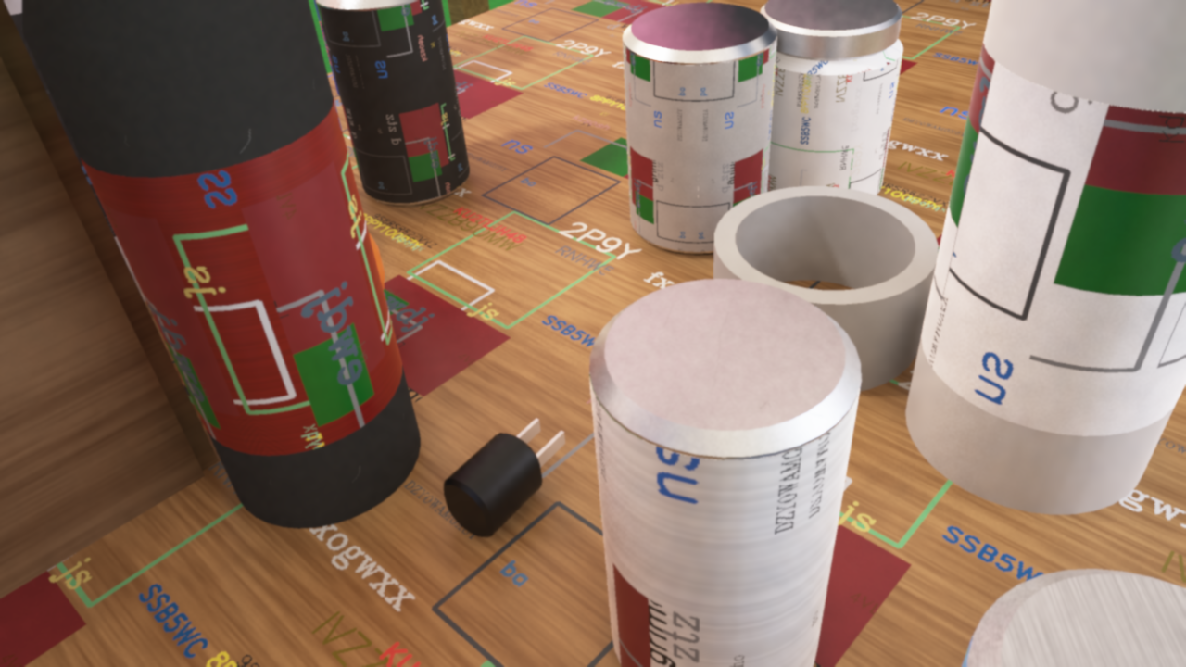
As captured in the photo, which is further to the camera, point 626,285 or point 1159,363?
point 626,285

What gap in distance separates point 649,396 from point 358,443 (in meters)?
0.158

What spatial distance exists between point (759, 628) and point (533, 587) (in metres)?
0.101

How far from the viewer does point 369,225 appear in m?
0.514

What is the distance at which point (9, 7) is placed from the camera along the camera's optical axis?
0.372 m

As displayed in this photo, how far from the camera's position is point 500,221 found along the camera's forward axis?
50.7cm

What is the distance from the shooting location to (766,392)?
20.3 cm

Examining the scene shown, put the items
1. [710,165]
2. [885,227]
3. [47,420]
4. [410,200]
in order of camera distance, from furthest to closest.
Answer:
1. [410,200]
2. [710,165]
3. [885,227]
4. [47,420]

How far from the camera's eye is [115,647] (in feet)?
0.992

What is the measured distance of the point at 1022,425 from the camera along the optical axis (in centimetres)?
30.2

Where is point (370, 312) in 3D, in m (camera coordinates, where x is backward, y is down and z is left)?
(-0.310, -0.007, 0.078)

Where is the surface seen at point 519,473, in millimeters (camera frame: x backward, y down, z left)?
(-324, 51, 27)

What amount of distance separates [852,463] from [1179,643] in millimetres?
211

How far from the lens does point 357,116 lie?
1.620ft

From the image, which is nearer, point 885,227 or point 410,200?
point 885,227

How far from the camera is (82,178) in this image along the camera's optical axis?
0.287 m

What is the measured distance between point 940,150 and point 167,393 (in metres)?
0.446
